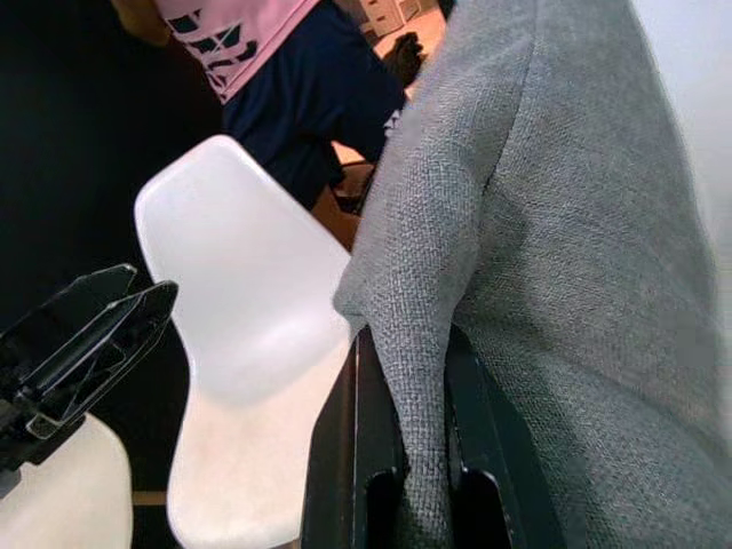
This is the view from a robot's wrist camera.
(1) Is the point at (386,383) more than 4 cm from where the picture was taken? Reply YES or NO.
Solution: YES
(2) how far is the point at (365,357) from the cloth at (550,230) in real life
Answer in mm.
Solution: around 60 mm
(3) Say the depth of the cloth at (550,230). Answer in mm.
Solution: around 110 mm
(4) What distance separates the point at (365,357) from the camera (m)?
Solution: around 0.077 m
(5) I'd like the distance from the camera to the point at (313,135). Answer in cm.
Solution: around 97.9 cm
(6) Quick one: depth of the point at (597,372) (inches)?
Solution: around 3.9 in
